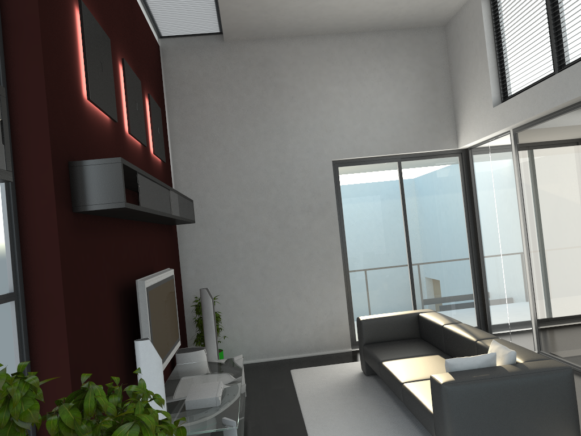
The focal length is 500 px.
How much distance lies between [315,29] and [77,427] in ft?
21.9

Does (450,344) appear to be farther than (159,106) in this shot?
No

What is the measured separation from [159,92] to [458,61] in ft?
13.5

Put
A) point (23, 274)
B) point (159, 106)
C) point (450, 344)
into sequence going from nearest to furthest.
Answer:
1. point (23, 274)
2. point (450, 344)
3. point (159, 106)

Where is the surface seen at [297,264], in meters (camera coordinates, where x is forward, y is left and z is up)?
(7.04, -0.10, -0.65)

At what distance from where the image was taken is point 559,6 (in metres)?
4.96

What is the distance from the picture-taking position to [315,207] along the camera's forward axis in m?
7.09

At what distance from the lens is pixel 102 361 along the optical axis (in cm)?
324

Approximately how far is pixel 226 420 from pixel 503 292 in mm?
4547

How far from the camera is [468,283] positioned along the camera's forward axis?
734 cm

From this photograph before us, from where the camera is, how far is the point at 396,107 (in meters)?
7.23

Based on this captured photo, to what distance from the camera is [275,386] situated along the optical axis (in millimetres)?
5766

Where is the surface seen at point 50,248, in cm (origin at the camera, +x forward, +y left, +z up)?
(270, 129, -17)

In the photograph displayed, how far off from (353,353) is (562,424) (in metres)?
3.73

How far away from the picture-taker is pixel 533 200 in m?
5.74

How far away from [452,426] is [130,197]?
312 cm

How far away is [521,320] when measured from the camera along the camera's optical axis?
6.30 metres

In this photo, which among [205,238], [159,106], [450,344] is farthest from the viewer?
[205,238]

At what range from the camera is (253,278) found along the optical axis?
6993 mm

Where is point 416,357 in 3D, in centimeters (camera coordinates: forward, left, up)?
(496, -124, -137)

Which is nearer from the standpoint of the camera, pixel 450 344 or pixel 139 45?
pixel 450 344

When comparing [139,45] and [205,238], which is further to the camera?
[205,238]

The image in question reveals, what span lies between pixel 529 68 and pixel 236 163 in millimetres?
3804
